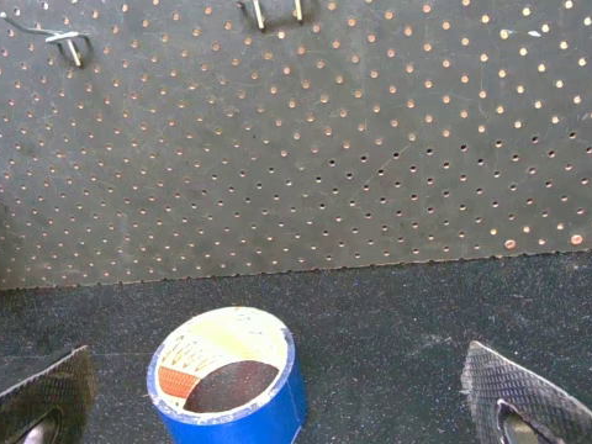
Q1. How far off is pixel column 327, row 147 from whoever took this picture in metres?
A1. 0.328 m

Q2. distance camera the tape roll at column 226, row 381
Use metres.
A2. 0.284 m

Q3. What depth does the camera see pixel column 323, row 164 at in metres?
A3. 0.336 m

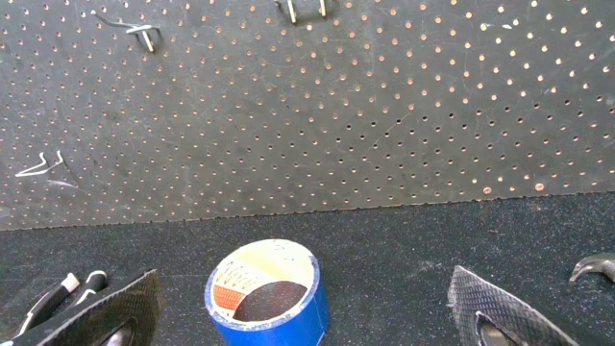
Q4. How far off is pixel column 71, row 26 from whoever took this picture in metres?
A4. 0.328 m

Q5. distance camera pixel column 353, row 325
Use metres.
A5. 0.249 m

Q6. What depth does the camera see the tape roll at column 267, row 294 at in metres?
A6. 0.289 m

